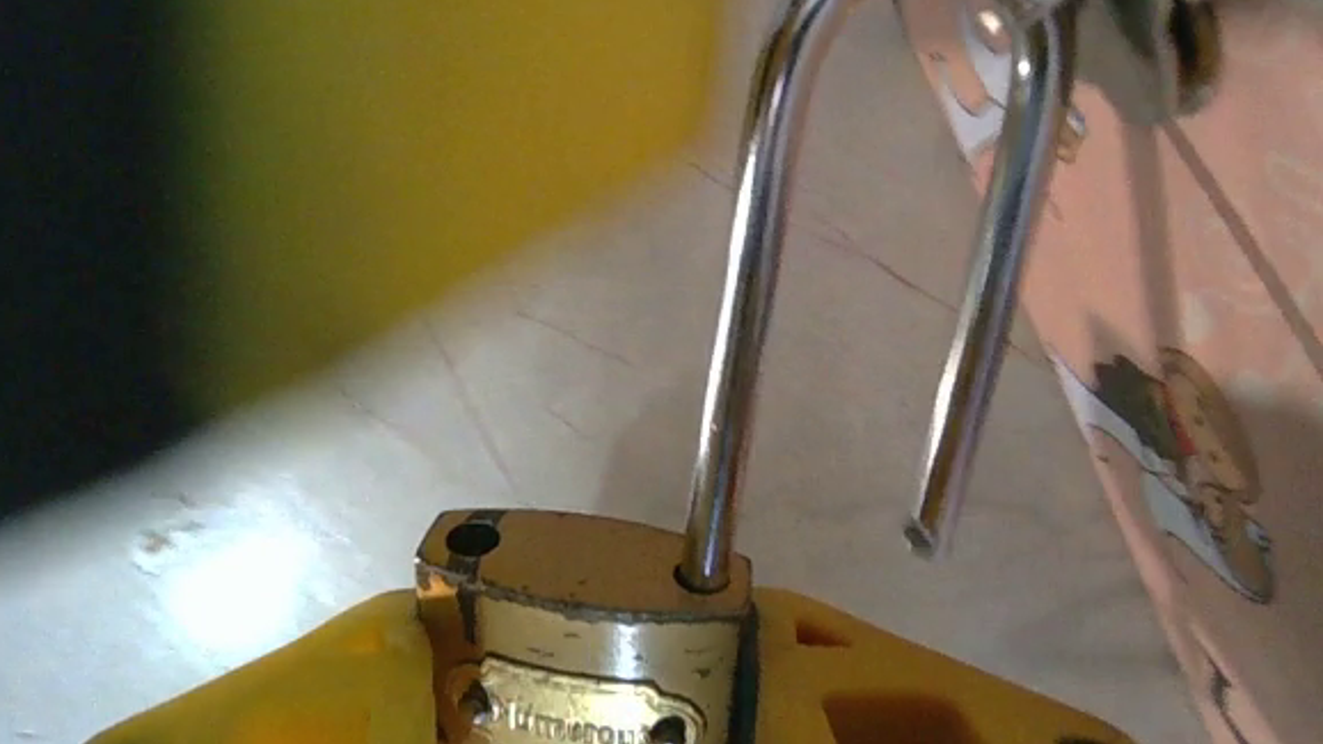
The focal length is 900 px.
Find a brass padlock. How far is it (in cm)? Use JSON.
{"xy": [582, 669], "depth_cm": 7.7}
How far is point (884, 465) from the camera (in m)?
0.115
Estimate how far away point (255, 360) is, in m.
0.128
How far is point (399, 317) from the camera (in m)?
0.125
